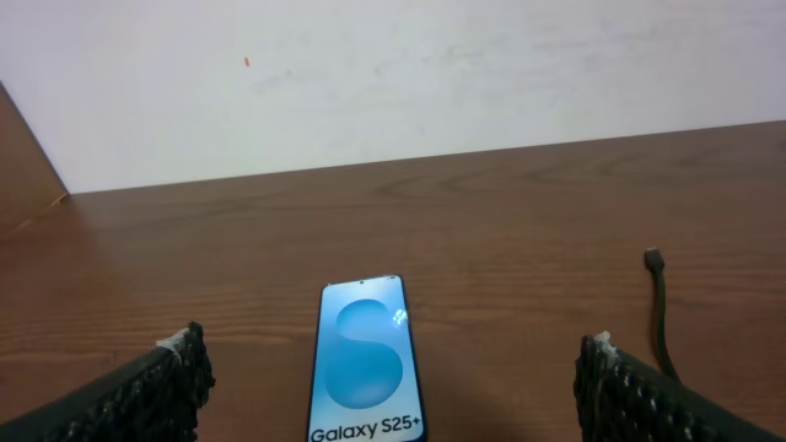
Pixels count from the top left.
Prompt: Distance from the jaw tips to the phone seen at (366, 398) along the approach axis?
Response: ~11.4 cm

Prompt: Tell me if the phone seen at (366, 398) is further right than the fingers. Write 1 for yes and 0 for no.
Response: 0

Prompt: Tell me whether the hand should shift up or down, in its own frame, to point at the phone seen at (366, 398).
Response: down

